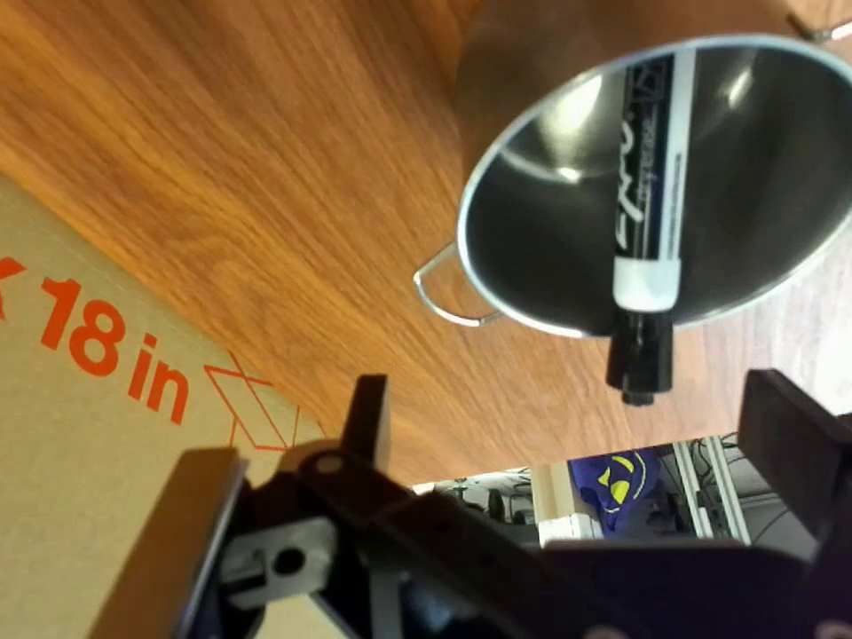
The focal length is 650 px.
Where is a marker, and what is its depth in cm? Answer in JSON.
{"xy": [661, 78], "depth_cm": 14.3}
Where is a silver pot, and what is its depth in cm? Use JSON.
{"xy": [792, 131], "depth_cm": 16.2}
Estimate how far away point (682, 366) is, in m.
0.336
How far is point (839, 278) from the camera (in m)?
0.278
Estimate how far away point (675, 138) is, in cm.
14.8
